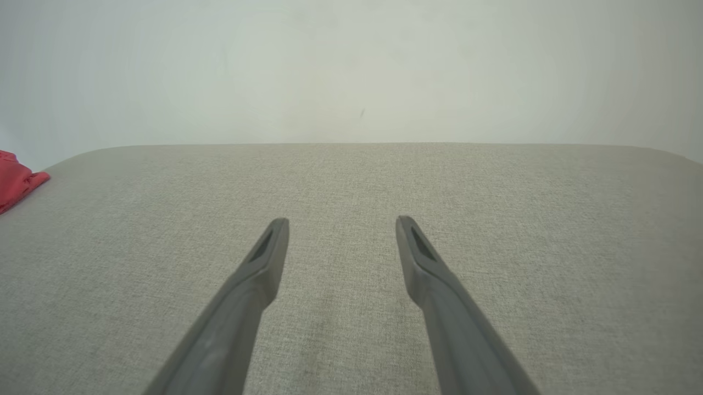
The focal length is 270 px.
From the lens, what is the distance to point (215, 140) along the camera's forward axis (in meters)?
0.635

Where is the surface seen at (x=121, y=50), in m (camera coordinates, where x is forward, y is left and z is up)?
(0.554, 0.498, 0.362)

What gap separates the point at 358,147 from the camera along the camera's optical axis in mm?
389

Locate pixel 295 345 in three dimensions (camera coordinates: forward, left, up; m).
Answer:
(0.159, 0.034, -0.076)

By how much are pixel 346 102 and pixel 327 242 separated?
1.314ft

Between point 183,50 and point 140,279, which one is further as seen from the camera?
point 183,50

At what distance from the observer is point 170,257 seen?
0.221 meters

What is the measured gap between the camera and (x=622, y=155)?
328 mm

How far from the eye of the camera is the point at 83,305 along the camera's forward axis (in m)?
0.194

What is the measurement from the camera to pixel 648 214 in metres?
0.224

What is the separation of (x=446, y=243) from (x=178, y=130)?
0.691 metres

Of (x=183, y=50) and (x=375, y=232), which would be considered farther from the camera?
(x=183, y=50)

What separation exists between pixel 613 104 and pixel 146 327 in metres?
0.706

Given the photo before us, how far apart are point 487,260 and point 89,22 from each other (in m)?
0.861

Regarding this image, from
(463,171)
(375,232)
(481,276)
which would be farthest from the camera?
(463,171)

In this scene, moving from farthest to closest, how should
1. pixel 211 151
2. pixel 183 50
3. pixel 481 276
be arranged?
1. pixel 183 50
2. pixel 211 151
3. pixel 481 276

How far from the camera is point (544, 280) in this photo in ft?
0.586

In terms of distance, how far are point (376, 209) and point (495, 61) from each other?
0.394 m

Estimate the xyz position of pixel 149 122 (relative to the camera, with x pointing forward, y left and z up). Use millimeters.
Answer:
(640, 494, 234)

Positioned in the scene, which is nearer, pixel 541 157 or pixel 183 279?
pixel 183 279

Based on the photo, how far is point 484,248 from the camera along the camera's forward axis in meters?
0.203

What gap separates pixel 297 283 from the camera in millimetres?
191

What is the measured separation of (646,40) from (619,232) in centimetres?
42.6
